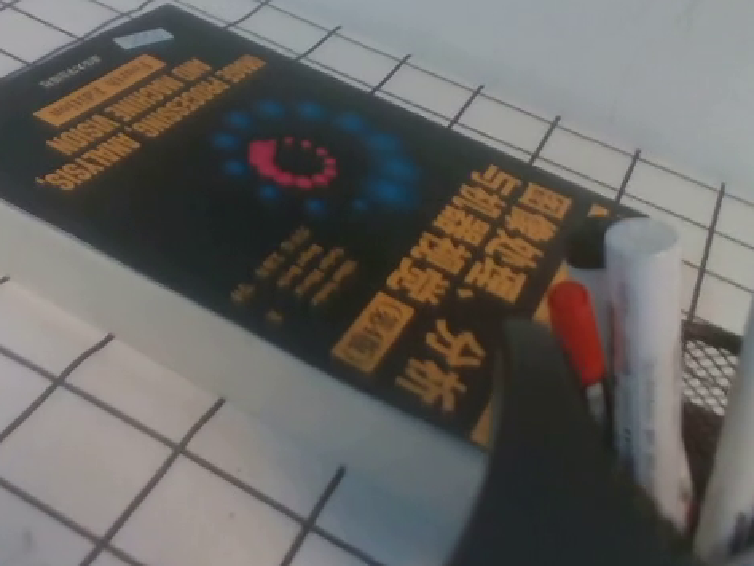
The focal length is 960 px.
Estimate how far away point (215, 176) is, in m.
0.382
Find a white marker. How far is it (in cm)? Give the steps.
Pixel: (646, 321)
Endpoints: (614, 375), (681, 372)
Size in the image = sqrt((681 - 614)^2 + (375 - 372)^2) = 67 px
Real size ≈ 1.5 cm
Depth = focal length * real size / size in the image = 960 * 1.5 / 67 = 21.5 cm
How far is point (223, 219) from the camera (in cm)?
36.0
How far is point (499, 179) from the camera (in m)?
0.425
